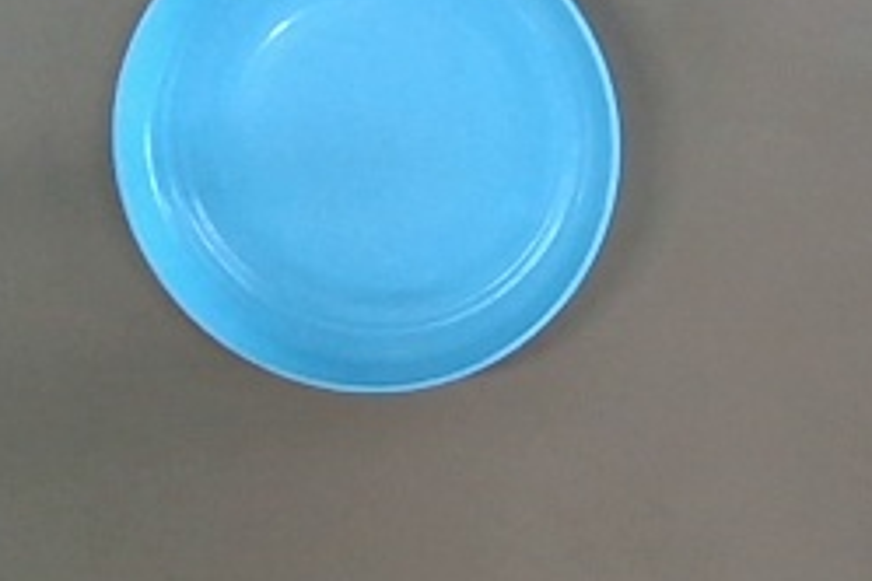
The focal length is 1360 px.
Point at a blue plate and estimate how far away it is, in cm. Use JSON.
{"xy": [362, 113], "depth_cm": 54.6}
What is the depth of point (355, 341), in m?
0.556
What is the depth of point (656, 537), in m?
0.578
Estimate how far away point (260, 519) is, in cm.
58.1
